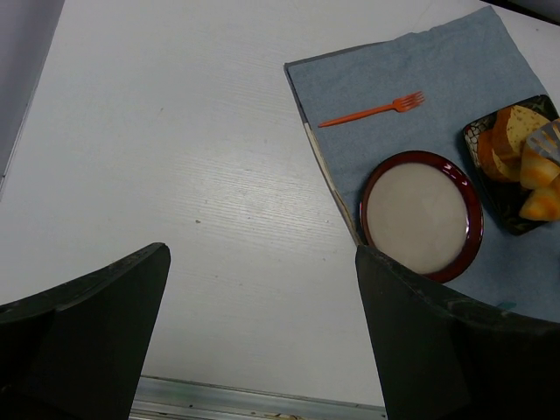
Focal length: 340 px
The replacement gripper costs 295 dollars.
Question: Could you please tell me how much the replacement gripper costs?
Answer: 295 dollars

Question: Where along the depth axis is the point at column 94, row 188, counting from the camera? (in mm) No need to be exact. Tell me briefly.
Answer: Roughly 466 mm from the viewpoint.

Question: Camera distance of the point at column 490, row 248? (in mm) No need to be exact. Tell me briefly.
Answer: About 541 mm from the camera.

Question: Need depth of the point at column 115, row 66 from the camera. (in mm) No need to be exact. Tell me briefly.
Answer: Close to 494 mm.

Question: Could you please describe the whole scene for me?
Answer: A white table is seen from above, with a blue-grey cloth laid over its right side. On the cloth are an orange fork, a round plate with a dark red-brown rim, and a dark dish holding pieces of bread. Two dark gripper fingers reach in from the bottom of the view.

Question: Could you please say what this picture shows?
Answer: It shows a robot gripper above a white table set with a cloth, a fork, a plate and a dish of bread.

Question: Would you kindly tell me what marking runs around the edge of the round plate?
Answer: A dark red-brown band runs around its rim.

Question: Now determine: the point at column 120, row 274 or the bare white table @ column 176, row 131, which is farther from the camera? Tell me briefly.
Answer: Probably the bare white table @ column 176, row 131.

